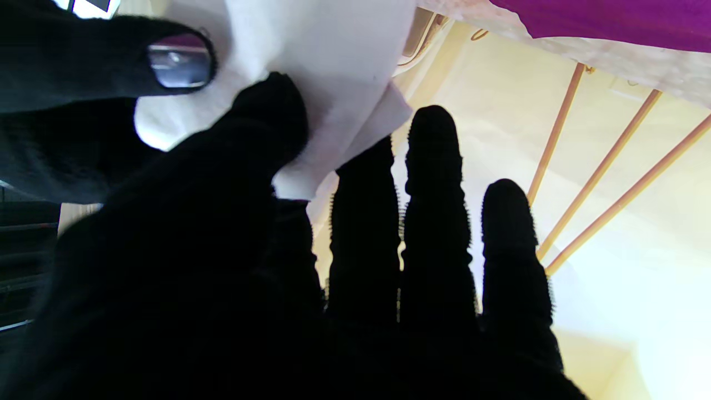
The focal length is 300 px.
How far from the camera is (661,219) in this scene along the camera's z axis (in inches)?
15.05

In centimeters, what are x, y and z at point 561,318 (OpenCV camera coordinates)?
(29.3, 17.7, 43.5)

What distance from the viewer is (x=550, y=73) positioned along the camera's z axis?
45.3 cm

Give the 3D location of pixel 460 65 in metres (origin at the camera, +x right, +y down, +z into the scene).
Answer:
(0.178, -0.227, 0.530)

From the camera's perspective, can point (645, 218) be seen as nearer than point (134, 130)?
No

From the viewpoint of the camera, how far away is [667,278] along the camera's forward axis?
0.378 meters

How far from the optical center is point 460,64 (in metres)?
0.530

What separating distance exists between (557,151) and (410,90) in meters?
0.270

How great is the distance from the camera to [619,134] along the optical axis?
409mm

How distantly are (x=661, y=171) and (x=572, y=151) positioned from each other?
0.102 meters

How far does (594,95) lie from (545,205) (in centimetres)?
16.6

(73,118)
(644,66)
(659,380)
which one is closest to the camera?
(73,118)

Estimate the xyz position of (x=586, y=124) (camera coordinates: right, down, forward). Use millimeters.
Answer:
(327, -102, 430)

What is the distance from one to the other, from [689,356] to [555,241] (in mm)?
194

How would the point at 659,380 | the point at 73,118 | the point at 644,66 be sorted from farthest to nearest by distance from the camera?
the point at 659,380
the point at 644,66
the point at 73,118

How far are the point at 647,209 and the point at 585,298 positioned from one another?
0.143 metres

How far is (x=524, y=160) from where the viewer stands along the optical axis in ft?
1.560

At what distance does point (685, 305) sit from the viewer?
1.203 feet

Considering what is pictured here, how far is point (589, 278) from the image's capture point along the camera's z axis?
0.424m

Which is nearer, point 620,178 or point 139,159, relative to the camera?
point 139,159

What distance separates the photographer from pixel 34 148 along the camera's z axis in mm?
101

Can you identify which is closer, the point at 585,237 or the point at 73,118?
the point at 73,118

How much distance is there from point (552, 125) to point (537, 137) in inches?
0.99
